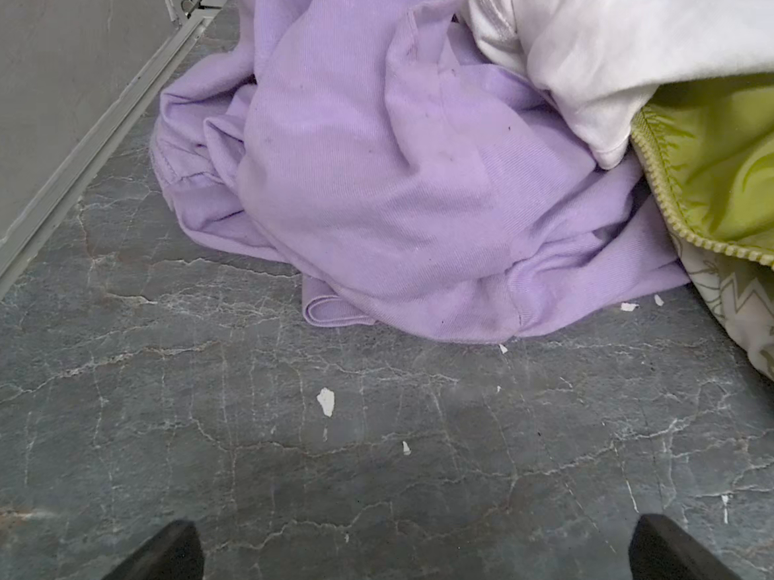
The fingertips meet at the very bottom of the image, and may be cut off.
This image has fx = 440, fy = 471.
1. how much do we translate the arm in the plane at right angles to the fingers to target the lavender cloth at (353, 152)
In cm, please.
left 2.1 centimeters, then up 6.0 centimeters
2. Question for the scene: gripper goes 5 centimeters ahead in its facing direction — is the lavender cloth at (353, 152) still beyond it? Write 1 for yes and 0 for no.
1
